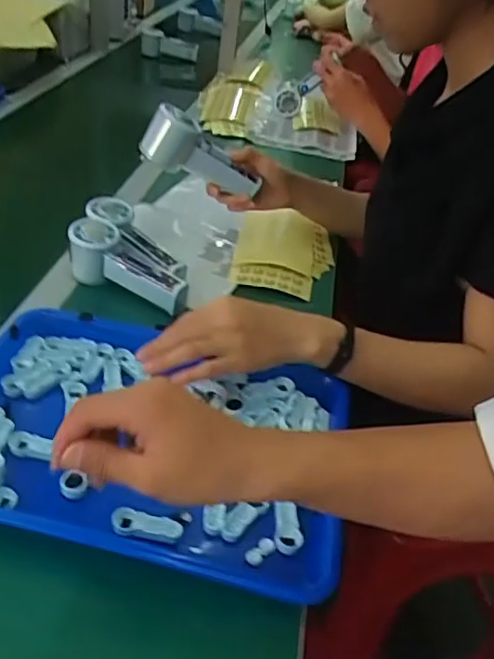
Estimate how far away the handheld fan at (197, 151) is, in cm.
73.3
